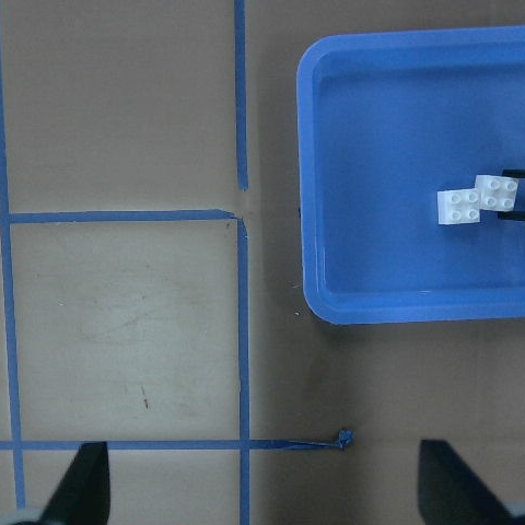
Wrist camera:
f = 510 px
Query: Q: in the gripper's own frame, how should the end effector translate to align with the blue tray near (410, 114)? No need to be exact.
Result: Right: 6 in / up: 6 in
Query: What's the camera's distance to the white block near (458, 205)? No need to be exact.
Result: 19 in
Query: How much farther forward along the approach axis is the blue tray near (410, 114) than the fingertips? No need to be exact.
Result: 14 in
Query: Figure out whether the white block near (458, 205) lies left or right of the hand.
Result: Right
